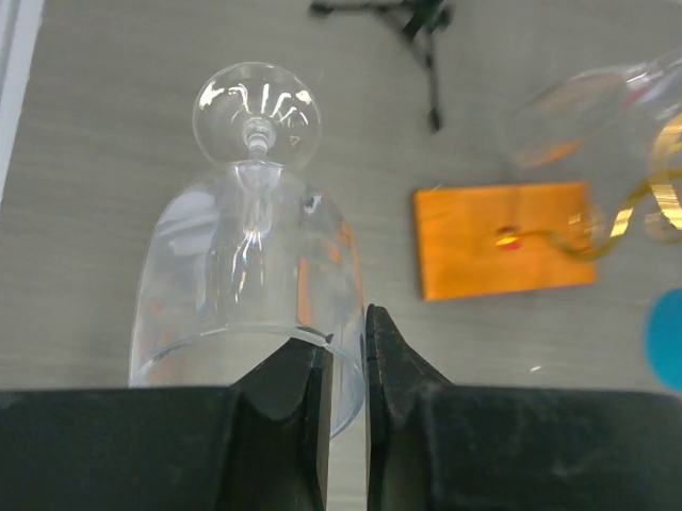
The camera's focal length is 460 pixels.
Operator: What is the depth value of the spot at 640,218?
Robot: 22.2 inches
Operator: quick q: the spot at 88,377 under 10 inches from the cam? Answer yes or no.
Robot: no
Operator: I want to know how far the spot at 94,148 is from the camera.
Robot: 18.1 inches
